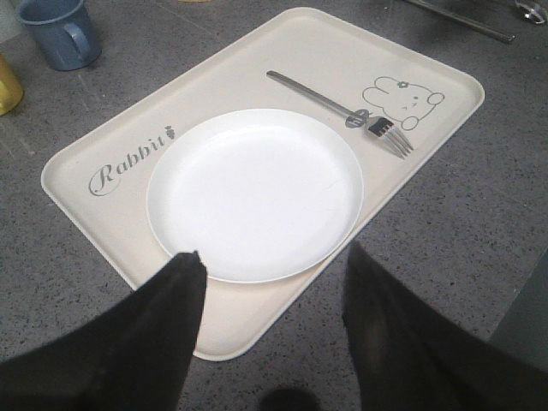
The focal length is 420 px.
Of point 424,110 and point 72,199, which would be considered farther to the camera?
point 424,110

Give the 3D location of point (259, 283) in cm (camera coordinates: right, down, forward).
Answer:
(-1.2, 7.4, 32.1)

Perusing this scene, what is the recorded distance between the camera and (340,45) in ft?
1.643

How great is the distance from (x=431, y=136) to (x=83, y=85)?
38.4 centimetres

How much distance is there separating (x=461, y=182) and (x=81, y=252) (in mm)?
329

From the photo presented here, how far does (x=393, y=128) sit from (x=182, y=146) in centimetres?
20.5

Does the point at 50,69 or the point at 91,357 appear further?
the point at 50,69

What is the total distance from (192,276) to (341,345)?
21.6cm

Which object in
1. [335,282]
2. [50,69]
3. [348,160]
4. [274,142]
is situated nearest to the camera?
[335,282]

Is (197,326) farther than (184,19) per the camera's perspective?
No

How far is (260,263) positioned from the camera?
32.9cm

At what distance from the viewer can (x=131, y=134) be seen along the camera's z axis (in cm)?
42.9

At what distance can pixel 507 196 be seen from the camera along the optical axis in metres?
0.360

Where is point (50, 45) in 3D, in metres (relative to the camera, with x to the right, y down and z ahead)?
(-0.250, -0.157, 0.472)

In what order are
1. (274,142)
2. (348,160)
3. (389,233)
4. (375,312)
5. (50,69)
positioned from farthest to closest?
(50,69)
(274,142)
(348,160)
(389,233)
(375,312)

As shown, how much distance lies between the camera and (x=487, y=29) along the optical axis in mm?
502

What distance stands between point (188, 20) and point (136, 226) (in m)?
0.321

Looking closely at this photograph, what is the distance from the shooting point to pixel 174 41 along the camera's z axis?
529 mm

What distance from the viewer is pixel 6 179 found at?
0.404 meters

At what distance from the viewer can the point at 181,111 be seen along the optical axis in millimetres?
446

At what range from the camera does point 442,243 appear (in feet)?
1.105

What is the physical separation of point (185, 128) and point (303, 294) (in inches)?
8.45

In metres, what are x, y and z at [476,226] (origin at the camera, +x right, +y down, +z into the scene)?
(0.164, 0.033, 0.345)
